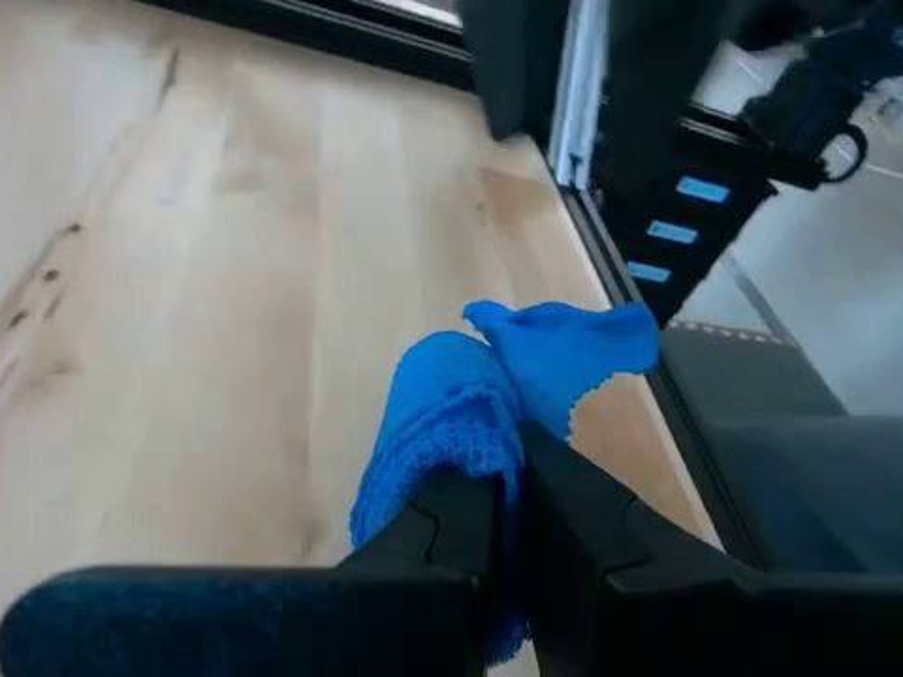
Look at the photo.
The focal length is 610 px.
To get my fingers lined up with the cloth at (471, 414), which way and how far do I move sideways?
left by 0.5 cm

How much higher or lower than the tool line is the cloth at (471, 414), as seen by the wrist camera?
up by 1.4 cm

